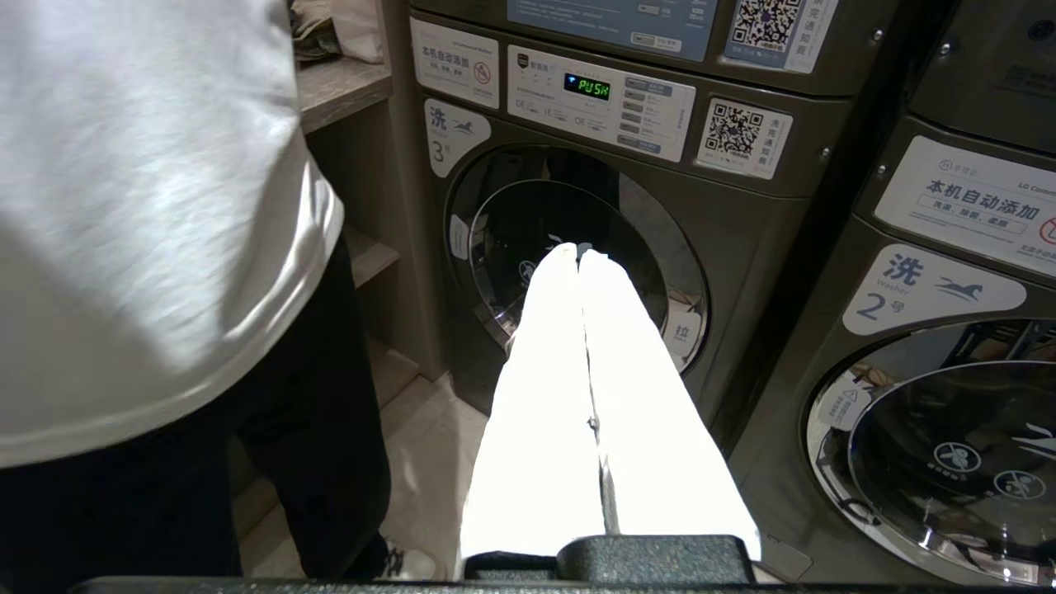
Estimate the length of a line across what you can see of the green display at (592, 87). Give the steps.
Actual size ≈ 6.6 cm
Edge pixels: (565, 81), (608, 92)
Apparent size = √((608 - 565)² + (92 - 81)²) = 44 px
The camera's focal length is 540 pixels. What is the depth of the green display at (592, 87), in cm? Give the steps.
Distance from the camera = focal length · actual size / apparent size = 540 · 6.6 / 44 = 81.0 cm
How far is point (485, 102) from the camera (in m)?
0.882
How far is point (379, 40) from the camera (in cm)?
96.8
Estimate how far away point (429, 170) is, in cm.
110.8
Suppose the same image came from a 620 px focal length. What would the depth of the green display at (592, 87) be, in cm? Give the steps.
Distance from the camera = focal length · actual size / apparent size = 620 · 6.6 / 44 = 93.0 cm
